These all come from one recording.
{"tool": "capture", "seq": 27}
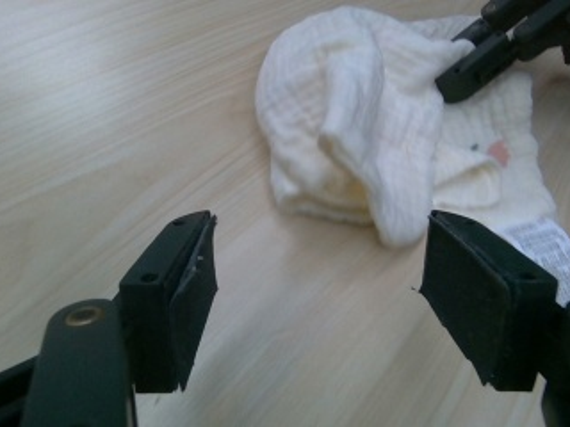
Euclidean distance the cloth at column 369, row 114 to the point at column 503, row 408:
13.6 centimetres
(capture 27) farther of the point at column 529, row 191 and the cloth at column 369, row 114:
the point at column 529, row 191
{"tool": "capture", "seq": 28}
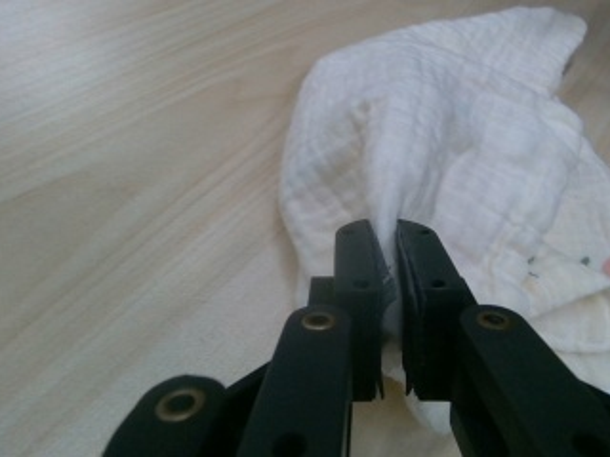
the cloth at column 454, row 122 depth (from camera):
15.9 centimetres
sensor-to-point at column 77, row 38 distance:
19.3 centimetres
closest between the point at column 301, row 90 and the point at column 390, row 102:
the point at column 390, row 102
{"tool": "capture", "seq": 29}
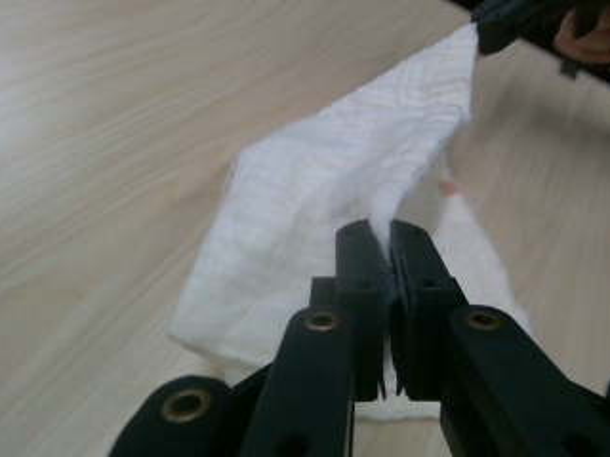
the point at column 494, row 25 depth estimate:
23.6 centimetres
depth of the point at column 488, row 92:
36.7 centimetres
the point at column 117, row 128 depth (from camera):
24.4 centimetres
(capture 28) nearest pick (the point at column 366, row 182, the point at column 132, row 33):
the point at column 366, row 182
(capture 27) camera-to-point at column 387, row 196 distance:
18.3 centimetres
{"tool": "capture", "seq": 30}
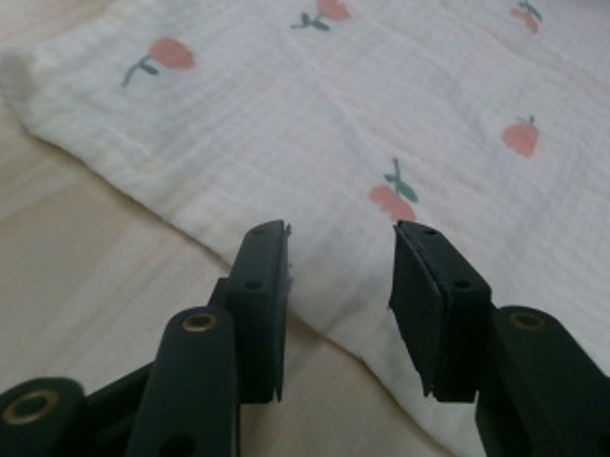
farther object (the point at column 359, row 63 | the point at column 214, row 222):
the point at column 359, row 63
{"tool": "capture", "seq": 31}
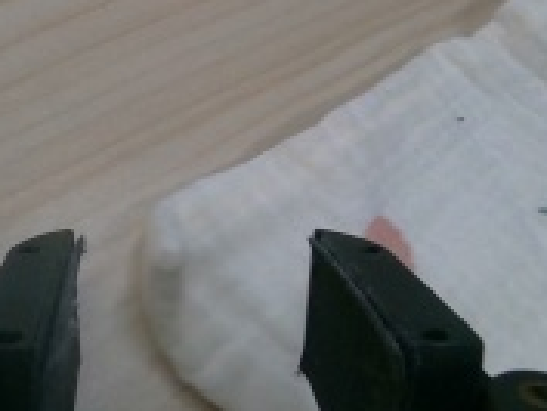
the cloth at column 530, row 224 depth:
18.0 centimetres
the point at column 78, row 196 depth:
12.9 centimetres
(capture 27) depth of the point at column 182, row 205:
17.9 centimetres
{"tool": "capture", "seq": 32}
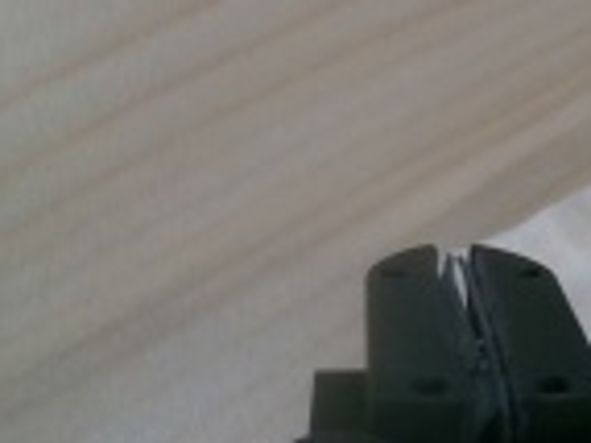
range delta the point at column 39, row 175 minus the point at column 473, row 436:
6.1 centimetres
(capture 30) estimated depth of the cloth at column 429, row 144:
16.0 centimetres
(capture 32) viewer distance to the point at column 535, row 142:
16.2 centimetres
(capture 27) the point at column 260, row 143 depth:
20.8 centimetres
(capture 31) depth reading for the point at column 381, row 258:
9.6 centimetres
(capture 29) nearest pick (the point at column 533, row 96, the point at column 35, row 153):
the point at column 35, row 153
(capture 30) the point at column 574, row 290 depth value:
14.6 centimetres
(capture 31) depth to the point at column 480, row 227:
17.2 centimetres
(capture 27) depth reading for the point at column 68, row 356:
5.7 centimetres
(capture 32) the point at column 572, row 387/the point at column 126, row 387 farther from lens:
the point at column 126, row 387
